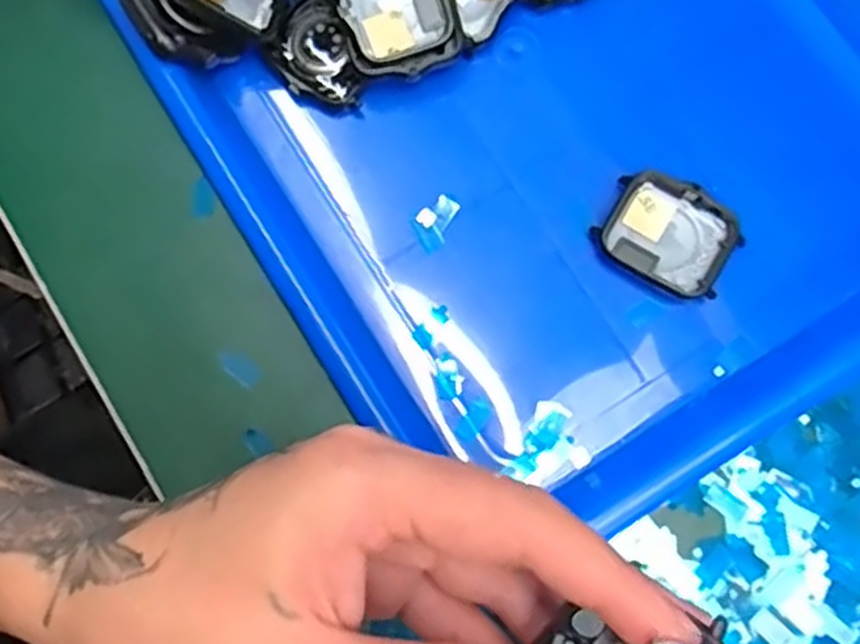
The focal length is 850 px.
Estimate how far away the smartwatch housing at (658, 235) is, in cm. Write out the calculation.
Edge pixels: (620, 180), (739, 246)
Actual size ≈ 5.0 cm
Size in the image = sqrt((739 - 620)^2 + (246 - 180)^2) = 136 px
Distance from the camera = focal length * actual size / size in the image = 850 * 5.0 / 136 = 31.2 cm
